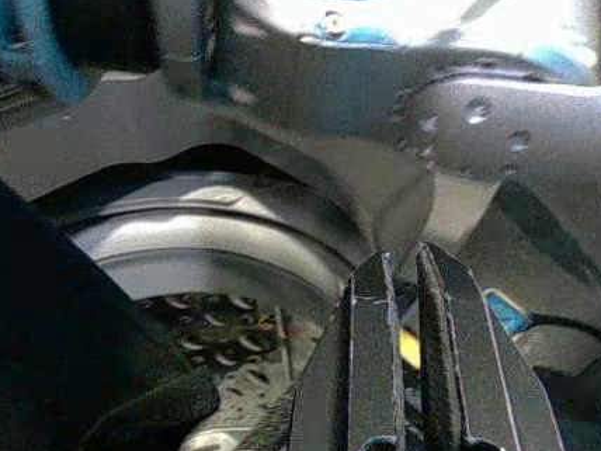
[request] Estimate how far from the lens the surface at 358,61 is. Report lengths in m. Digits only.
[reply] 0.113
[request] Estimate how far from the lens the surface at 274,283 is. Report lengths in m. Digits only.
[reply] 0.481
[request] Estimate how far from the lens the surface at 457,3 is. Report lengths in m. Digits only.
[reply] 0.109
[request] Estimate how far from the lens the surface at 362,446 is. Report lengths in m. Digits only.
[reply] 0.066
